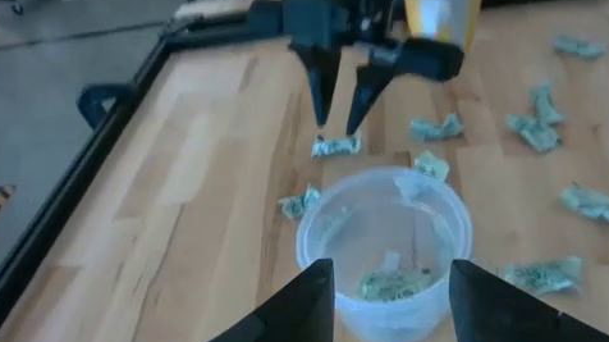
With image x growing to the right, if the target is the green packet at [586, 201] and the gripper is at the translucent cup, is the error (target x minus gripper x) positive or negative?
positive
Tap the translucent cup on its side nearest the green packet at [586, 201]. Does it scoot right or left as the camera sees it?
left
